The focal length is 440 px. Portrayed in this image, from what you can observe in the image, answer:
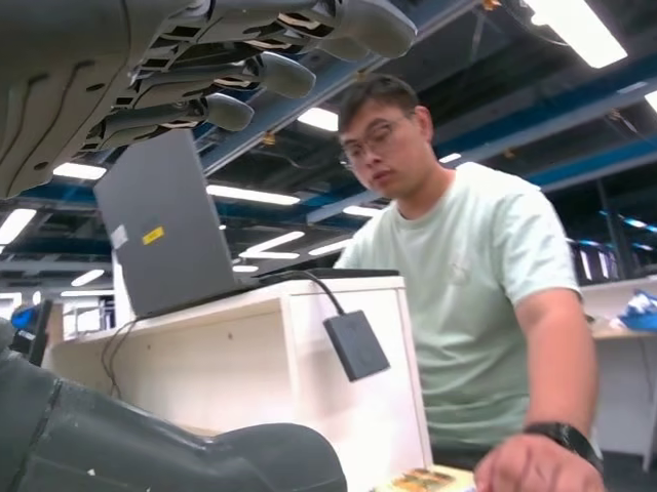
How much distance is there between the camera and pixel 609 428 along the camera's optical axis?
8.550 feet

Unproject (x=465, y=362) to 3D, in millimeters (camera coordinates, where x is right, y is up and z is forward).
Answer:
(234, -201, 773)

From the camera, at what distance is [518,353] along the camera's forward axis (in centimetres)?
77.1

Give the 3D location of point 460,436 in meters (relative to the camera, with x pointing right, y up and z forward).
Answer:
(0.222, -0.322, 0.756)

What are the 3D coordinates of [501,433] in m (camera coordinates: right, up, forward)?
(0.287, -0.313, 0.749)

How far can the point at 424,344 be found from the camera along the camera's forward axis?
0.809 metres

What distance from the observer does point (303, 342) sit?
1.521 ft

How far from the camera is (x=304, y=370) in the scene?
17.98 inches

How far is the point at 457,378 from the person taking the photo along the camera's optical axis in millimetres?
774

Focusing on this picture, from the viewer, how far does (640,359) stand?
2512 mm

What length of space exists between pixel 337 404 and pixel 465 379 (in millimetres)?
374

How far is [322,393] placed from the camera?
46.6cm

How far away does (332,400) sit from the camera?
0.472m
